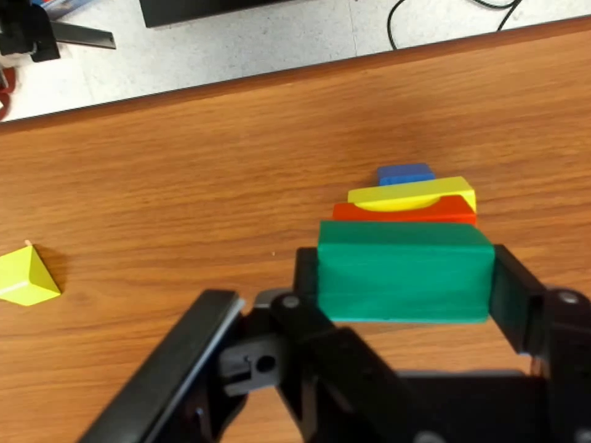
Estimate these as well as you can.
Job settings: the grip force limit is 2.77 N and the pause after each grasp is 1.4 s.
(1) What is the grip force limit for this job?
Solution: The grip force limit is 2.77 N.
(2) Can you tell me which is farther away, the orange block near x=453, y=210 or the green block near x=405, y=271?
Solution: The orange block.
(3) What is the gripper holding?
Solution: A green block
(4) Find the depth of the point at x=370, y=252.
Solution: 14.9 cm.
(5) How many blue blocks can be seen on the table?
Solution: There is one blue block on the table.
(6) Taking depth into account, what's the distance between the point at x=295, y=98 and the green block near x=405, y=271?
Solution: 15.4 cm.
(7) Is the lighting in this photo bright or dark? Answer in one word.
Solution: Bright
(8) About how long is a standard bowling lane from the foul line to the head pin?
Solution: It is about 18.3 metres, or 60 feet, from the foul line to the head pin.
(9) What's the distance to the point at x=332, y=137 from the camera position?
Solution: 27.3 cm.
